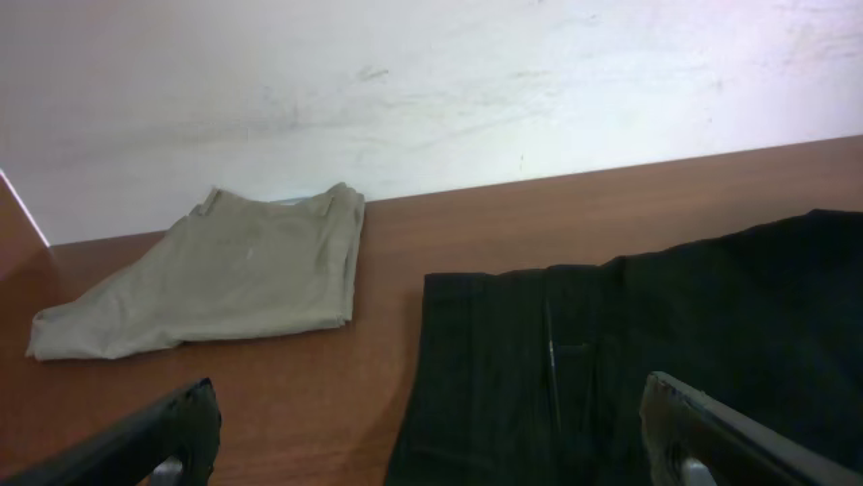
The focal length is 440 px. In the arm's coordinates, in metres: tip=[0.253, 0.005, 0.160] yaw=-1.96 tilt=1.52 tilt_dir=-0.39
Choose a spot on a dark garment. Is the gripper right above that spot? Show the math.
Dark garment: pixel (730, 311)
Where the gripper would land: below the image
Error right in the image ≈ 0.219 m
Error up in the image ≈ 0.207 m
Image right, in the arm's axes = (cos(yaw), sin(yaw)) = (cos(-1.96), sin(-1.96)) = (-0.379, -0.925)
Image up, in the arm's axes = (-sin(yaw), cos(yaw)) = (0.925, -0.379)
Move = error right * image right + error up * image up = 0.219 * (-0.379, -0.925) + 0.207 * (0.925, -0.379) = (0.108, -0.281) m
Goal = tip + move = (0.253, 0.005) + (0.108, -0.281) = (0.361, -0.276) m
Length of the move = sqrt(0.108^2 + (-0.281)^2) = 0.301 m
Lined up (within 0.02 m)? 0.301 >= 0.02, so no
